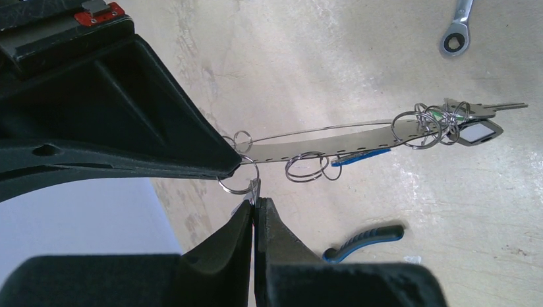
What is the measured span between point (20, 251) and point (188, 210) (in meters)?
0.297

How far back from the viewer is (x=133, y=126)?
0.132 meters

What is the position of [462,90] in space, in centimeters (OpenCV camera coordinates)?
(14.9, -4.9, 21.7)

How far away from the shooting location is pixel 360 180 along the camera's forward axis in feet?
0.980

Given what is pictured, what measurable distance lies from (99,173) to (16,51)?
0.057m

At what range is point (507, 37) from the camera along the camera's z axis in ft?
0.631

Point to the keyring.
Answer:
[306, 167]

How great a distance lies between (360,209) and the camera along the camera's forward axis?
0.309 meters

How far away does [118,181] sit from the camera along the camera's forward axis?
64.7 cm

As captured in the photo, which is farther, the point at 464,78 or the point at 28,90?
the point at 464,78

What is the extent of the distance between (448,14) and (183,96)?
8.02 inches

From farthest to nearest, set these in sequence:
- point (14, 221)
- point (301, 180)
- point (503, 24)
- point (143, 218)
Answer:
point (143, 218) > point (14, 221) > point (301, 180) > point (503, 24)

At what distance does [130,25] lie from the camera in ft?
0.430

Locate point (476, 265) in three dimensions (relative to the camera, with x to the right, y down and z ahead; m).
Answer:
(0.183, 0.100, 0.247)

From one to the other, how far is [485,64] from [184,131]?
216mm

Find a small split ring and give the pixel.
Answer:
(238,185)

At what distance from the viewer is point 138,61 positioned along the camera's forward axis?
13.8cm

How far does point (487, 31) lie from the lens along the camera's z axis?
0.198 metres
